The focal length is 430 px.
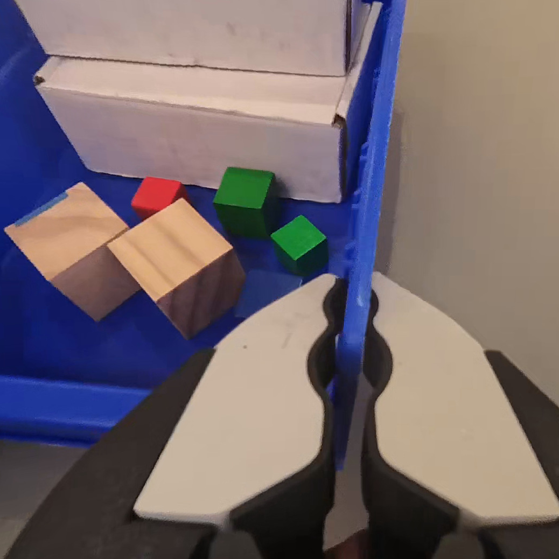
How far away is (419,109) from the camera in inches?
11.99

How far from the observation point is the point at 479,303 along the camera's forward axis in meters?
0.205

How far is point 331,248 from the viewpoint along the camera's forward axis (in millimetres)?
230

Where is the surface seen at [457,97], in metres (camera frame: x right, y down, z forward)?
(0.132, -0.130, 0.304)

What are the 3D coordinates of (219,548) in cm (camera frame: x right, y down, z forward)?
(-0.7, 3.6, 5.8)

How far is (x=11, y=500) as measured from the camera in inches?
7.88

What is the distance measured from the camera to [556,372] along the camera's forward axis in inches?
6.89

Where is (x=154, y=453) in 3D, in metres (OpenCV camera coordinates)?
(-0.019, 0.029, 0.074)

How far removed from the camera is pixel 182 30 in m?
0.219

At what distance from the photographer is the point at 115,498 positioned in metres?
0.068

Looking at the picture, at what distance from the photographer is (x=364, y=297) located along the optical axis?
0.357 feet

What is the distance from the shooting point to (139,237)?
0.202 m
